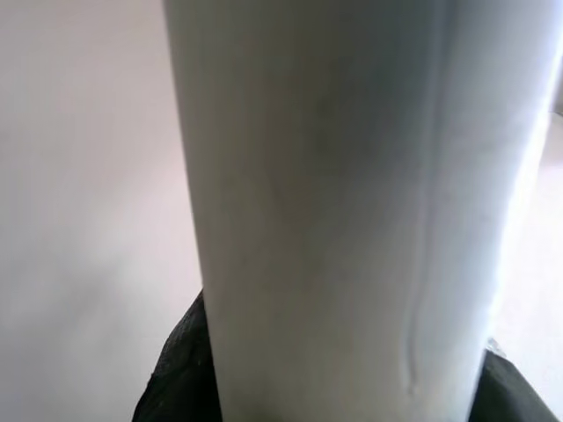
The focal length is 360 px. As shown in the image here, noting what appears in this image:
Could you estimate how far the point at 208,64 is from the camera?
10.0 centimetres

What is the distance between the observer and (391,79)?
2.49 inches

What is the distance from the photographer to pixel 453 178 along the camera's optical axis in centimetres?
6.9

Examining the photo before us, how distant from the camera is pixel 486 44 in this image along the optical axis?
7.0 cm

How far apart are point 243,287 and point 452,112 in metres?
0.053

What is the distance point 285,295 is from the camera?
0.065 metres

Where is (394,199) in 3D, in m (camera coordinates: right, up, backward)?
(0.020, 0.003, -0.064)

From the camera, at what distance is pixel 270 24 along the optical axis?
0.227 feet

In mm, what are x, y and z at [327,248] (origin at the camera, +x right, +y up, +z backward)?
(8, -6, -63)

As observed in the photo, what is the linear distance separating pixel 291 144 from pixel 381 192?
1.9 centimetres

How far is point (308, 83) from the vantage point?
65 millimetres

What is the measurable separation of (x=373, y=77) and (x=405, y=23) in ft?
0.036

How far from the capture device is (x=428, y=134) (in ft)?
0.216

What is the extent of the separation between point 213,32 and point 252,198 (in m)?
0.051

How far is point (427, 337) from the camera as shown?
0.066 metres

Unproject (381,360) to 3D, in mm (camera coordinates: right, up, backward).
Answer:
(18, -27, -65)

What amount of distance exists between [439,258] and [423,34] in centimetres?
4.1
